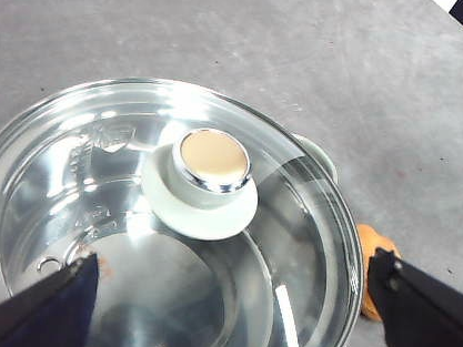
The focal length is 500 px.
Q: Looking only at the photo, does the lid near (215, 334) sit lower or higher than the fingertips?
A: The lid near (215, 334) is lower in the photo.
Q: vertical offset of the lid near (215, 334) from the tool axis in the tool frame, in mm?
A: Move the gripper 181 mm down.
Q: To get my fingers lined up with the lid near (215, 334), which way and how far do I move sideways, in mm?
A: Best guess: 14 mm left.
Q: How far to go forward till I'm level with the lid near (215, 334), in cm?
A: 19.7 cm ahead.
